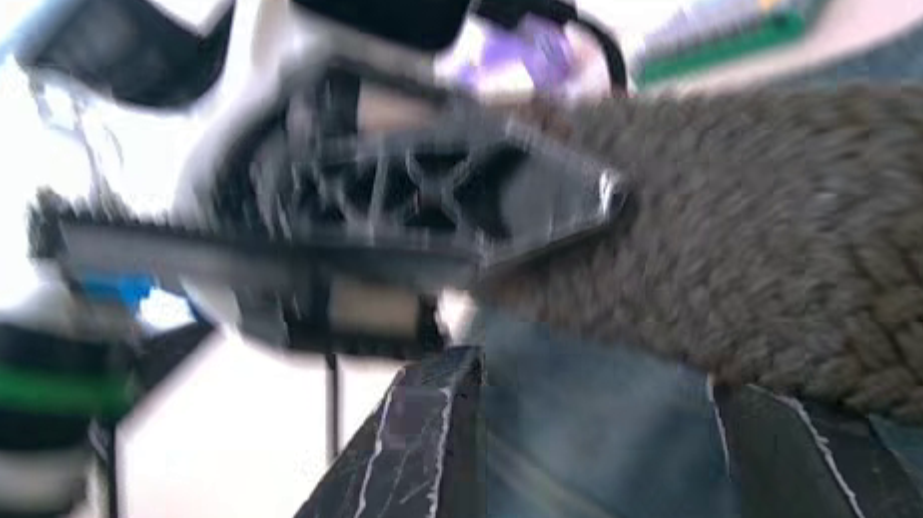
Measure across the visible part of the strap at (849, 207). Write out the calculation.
Actual span ≈ 3.3 cm
Opposite edges: (829, 400), (863, 86)
Span in pixels = √((863 - 829)² + (400 - 86)²) = 316 px
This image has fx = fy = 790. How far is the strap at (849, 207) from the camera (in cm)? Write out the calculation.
Depth = focal length · actual span / span in pixels = 790 · 3.3 / 316 = 8.2 cm
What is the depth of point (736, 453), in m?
0.090
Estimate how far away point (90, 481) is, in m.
0.248
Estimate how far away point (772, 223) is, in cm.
8.5
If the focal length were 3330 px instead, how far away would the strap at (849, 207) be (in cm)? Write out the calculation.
Depth = focal length · actual span / span in pixels = 3330 · 3.3 / 316 = 34.8 cm
